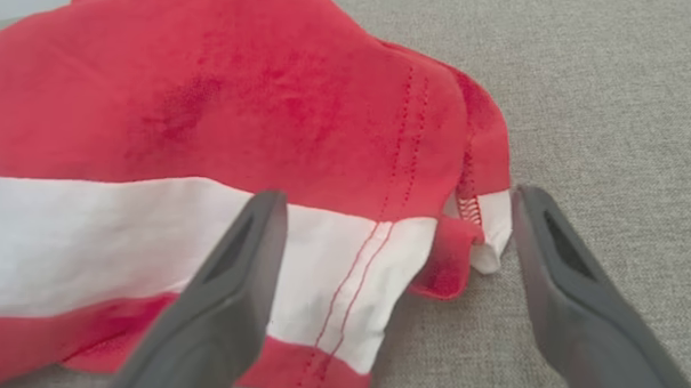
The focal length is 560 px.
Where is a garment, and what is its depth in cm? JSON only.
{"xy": [143, 124], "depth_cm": 15.4}
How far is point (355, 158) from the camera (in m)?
0.159
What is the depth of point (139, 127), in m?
0.154
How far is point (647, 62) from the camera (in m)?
0.251
